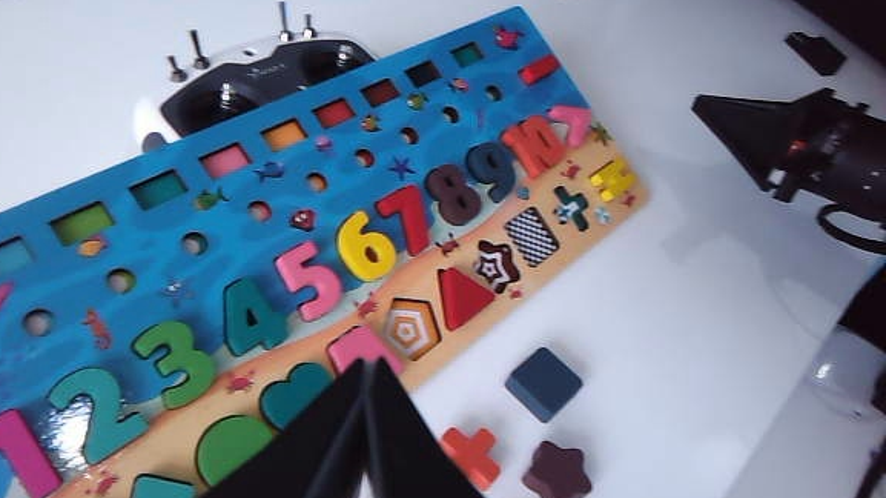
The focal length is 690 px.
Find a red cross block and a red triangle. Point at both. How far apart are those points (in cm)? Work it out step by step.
Red cross block: at (467, 451), depth: about 37.5 cm
Red triangle: at (464, 297), depth: about 42.8 cm
Offset in the image plane: about 8.0 cm
Depth offset = 42.8 - 37.5 = 5.3 cm
Total distance = sqrt(offset in the image plane^2 + depth offset^2) = sqrt(8.0^2 + 5.3^2) = 9.6 cm
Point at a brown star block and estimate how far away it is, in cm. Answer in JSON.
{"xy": [556, 477], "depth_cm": 37.3}
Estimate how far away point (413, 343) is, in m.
0.40
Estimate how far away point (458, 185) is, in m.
0.45
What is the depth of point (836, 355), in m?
0.52
